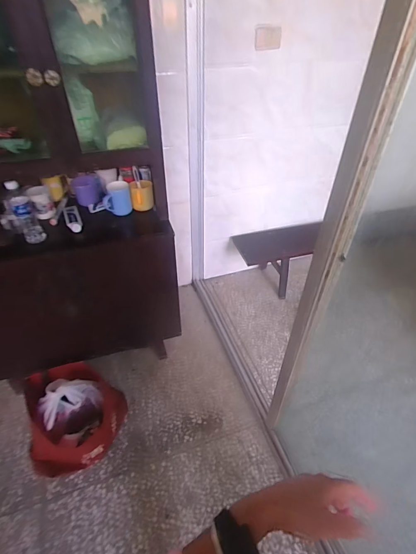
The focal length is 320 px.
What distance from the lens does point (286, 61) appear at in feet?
4.946

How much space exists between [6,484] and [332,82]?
221.5 centimetres

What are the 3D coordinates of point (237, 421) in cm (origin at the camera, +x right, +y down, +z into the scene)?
(13.3, 64.8, 144.5)

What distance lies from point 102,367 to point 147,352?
0.730ft

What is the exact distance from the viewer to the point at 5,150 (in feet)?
4.107

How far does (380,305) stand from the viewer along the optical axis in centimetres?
193.2

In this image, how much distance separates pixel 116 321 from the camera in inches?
57.35

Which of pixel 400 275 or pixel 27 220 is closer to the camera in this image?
pixel 27 220

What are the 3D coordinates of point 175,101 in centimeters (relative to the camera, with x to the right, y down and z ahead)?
(-14.4, -78.9, 145.1)

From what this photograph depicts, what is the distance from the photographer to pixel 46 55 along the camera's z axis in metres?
0.869

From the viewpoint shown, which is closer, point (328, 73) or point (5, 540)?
point (5, 540)

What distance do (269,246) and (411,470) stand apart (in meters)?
1.342

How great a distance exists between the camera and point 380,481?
1.289 meters

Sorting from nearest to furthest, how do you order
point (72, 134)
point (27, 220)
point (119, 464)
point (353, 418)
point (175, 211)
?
point (72, 134) → point (27, 220) → point (119, 464) → point (353, 418) → point (175, 211)

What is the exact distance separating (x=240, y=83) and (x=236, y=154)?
1.087 feet

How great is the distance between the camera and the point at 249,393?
5.070 ft

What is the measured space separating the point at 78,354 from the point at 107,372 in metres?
0.169

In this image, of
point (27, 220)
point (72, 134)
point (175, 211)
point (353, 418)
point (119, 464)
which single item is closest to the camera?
point (72, 134)

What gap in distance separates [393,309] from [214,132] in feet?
4.735

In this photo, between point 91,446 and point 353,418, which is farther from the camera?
point 353,418

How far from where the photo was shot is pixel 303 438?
1.356m

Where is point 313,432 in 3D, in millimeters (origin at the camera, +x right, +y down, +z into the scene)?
(453, 668, 1382)

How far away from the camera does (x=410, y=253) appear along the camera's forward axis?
198.1cm
